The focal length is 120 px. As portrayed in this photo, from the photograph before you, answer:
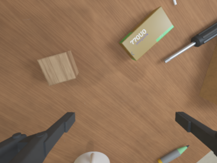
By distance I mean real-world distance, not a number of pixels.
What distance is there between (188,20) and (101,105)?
22.7cm

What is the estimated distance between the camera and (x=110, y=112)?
0.248 metres

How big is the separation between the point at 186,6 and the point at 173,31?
0.146 feet

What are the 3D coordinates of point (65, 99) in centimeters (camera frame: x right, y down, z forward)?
(-8.0, 3.4, 22.8)

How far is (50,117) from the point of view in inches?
9.31

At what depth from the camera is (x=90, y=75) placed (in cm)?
21.9

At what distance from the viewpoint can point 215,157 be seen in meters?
1.272

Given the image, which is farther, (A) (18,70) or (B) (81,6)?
(A) (18,70)

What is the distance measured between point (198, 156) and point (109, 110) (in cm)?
29.8

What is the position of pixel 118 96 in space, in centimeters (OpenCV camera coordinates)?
(2.1, 3.0, 23.8)

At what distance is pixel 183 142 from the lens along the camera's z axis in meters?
0.300

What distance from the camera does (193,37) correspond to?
205mm

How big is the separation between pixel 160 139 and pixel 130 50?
23.3 centimetres

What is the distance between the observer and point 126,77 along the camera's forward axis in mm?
227

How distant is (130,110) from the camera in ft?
0.826

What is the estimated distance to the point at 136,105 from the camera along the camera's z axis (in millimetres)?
250

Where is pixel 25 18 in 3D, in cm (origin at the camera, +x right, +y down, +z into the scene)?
(-12.3, -9.5, 18.1)

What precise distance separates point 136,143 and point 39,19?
1.019ft

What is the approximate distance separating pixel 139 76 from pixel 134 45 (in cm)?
6.8
